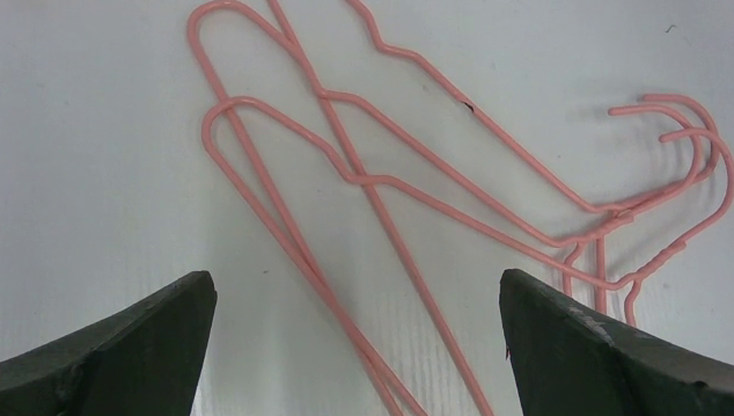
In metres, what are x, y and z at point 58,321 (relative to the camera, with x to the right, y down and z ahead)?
(-0.135, 0.049, 0.214)

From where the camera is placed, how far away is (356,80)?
0.865 feet

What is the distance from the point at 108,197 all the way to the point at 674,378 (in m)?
0.229

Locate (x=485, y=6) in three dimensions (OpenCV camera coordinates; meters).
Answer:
(0.068, -0.115, 0.288)

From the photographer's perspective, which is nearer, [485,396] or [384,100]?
[485,396]

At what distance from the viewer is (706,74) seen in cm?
30.7

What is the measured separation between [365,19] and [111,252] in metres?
0.174

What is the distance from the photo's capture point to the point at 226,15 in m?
0.258

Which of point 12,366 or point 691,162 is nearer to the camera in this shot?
point 12,366

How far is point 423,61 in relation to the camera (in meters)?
0.270

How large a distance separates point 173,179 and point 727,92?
32.6cm

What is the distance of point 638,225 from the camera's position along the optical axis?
276mm

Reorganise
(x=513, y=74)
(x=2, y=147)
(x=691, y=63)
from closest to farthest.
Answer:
(x=2, y=147), (x=513, y=74), (x=691, y=63)

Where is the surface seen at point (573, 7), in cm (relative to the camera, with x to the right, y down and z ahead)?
(12.2, -11.9, 29.9)

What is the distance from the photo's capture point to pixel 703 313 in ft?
0.894

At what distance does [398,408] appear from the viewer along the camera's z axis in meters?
0.230

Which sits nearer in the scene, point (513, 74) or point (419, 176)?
point (419, 176)

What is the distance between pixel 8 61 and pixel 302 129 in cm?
14.1

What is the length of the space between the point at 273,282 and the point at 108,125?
4.25 inches

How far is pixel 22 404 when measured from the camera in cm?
6.3

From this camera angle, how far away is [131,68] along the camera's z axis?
24.3 cm

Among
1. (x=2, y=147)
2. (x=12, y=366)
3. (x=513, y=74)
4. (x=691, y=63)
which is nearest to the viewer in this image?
(x=12, y=366)

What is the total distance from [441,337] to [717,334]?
0.158 metres
